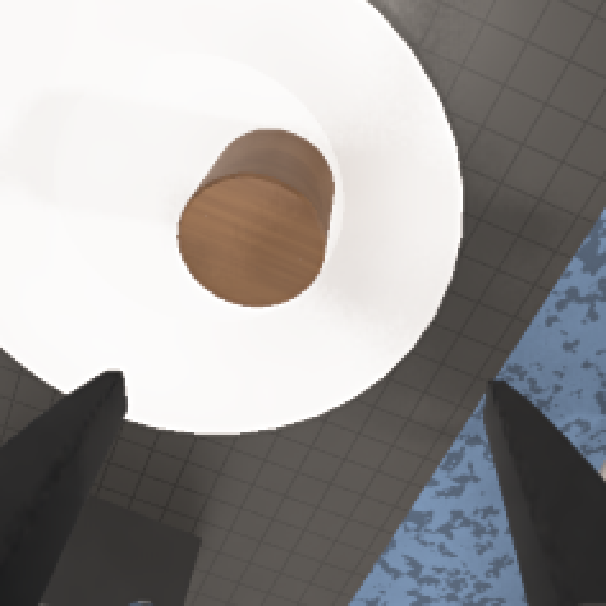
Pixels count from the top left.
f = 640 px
Judging from the image, how far is the cylinder located at (259, 221) from the plate located at (126, 129)? Answer: Approx. 7.1 centimeters.
Distance of the plate located at (126, 129) from the lens? Answer: Approx. 21.8 centimeters.
Where along the depth axis is the point at (566, 256), counting from the camera? Answer: Approx. 23.1 centimeters.
Is the cylinder located at (259, 221) located more distant from the camera compared to the point at (121, 113)? Return a boolean. Answer: False
